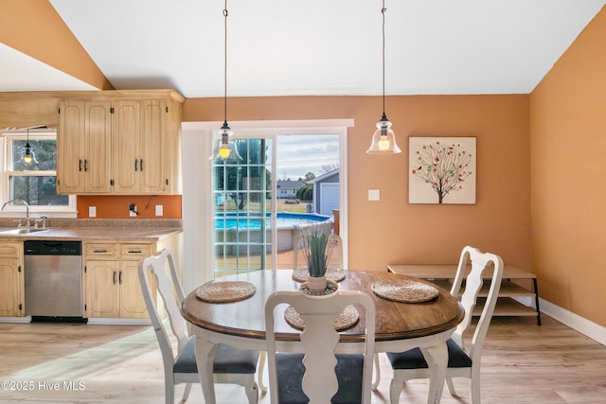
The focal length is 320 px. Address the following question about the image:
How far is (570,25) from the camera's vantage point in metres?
2.73

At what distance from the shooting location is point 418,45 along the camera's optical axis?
9.62 ft

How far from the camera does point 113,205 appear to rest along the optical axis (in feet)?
11.8

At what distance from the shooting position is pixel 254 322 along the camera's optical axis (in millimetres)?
1323

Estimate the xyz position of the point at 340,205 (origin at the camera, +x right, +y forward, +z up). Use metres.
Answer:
(0.41, 3.50, -0.04)

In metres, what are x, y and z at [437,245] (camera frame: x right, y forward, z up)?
(1.47, 3.48, -0.48)

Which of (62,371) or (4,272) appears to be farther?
(4,272)

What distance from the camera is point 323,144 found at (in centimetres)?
748

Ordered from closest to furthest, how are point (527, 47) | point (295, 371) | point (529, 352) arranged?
point (295, 371)
point (529, 352)
point (527, 47)

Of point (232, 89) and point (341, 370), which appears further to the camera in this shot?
point (232, 89)

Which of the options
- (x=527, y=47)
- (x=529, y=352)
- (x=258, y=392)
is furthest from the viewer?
(x=527, y=47)

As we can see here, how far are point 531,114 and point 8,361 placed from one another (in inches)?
205

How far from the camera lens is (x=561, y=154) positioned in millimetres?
3023

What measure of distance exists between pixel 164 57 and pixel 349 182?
7.35 ft

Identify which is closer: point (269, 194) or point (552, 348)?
point (552, 348)

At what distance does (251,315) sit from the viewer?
140 centimetres

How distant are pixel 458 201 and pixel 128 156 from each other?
11.5ft

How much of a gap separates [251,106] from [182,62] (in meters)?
0.79

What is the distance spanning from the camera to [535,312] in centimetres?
292

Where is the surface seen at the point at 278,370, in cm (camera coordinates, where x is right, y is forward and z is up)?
(-11, 143, -76)

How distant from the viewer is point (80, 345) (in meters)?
2.61

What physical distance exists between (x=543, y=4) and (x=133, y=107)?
3802 mm

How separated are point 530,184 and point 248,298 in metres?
3.35
